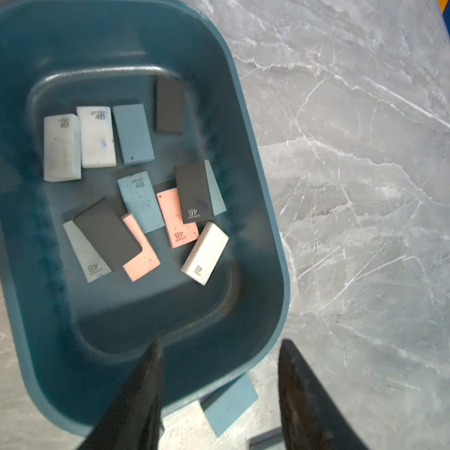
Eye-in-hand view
After rotating the image 180 degrees, would the white sleeved eraser at column 62, row 126 be shown higher than the dark eraser at column 97, row 221?
=> no
Would the white sleeved eraser at column 62, row 126 survive a crop that discards the left half of the image?
=> no
Would cropping away the right half of the photo leave the white sleeved eraser at column 62, row 126 in it?
=> yes
